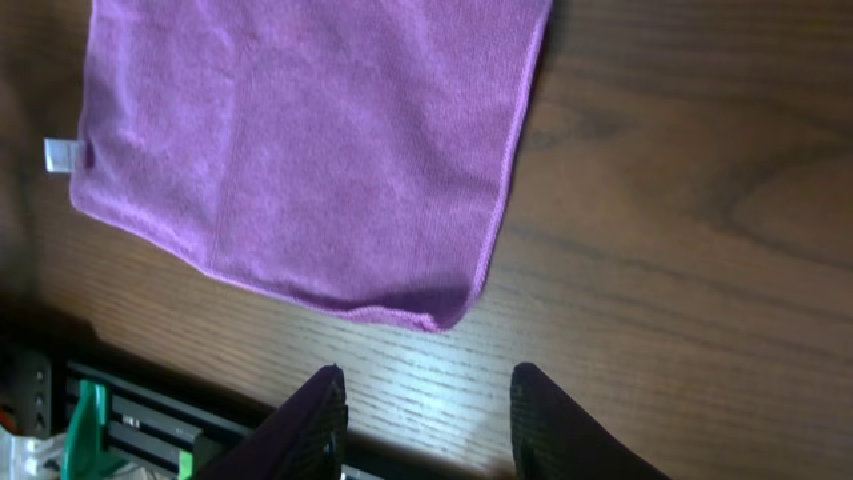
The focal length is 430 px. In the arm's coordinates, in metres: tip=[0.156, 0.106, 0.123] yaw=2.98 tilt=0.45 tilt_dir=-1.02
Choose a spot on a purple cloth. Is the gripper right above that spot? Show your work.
Purple cloth: pixel (300, 124)
Where the gripper would land: (503, 283)
Gap right in the image ≈ -0.118 m
Gap up in the image ≈ 0.086 m
Image right, in the arm's axes = (cos(yaw), sin(yaw)) = (cos(2.98), sin(2.98)) = (-0.987, 0.161)
Image up, in the arm's axes = (-sin(yaw), cos(yaw)) = (-0.161, -0.987)
Move = gap right × image right + gap up × image up = -0.118 × (-0.987, 0.161) + 0.086 × (-0.161, -0.987) = (0.103, -0.104) m
New position = tip + move = (0.156, 0.106) + (0.103, -0.104) = (0.259, 0.002) m
Distance to move = √(0.103² + (-0.104)²) = 0.146 m
Lined up (within 0.02 m)? 0.146 ≥ 0.02, so no
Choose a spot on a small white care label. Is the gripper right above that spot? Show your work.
Small white care label: pixel (63, 151)
Where the gripper would land: (503, 283)
Gap right in the image ≈ -0.287 m
Gap up in the image ≈ 0.073 m
Image right, in the arm's axes = (cos(yaw), sin(yaw)) = (cos(2.98), sin(2.98)) = (-0.987, 0.161)
Image up, in the arm's axes = (-sin(yaw), cos(yaw)) = (-0.161, -0.987)
Move = gap right × image right + gap up × image up = -0.287 × (-0.987, 0.161) + 0.073 × (-0.161, -0.987) = (0.272, -0.118) m
New position = tip + move = (0.156, 0.106) + (0.272, -0.118) = (0.428, -0.012) m
Distance to move = √(0.272² + (-0.118)²) = 0.296 m
Lined up (within 0.02 m)? 0.296 ≥ 0.02, so no
